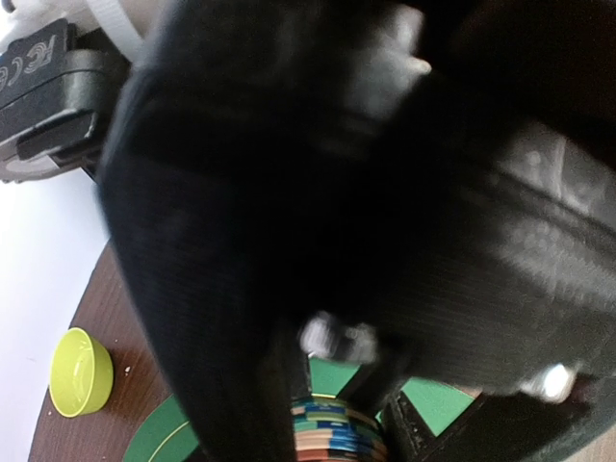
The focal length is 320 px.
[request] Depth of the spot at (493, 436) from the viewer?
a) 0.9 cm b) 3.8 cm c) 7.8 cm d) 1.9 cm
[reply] b) 3.8 cm
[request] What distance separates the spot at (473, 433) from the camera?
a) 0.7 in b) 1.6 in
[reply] b) 1.6 in
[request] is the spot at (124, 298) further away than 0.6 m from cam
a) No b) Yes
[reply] a) No
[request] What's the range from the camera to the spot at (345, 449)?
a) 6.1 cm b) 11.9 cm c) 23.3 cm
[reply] a) 6.1 cm
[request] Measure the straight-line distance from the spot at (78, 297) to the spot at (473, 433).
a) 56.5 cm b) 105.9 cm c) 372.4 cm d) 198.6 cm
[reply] a) 56.5 cm
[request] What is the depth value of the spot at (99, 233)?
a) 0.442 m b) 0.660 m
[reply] a) 0.442 m
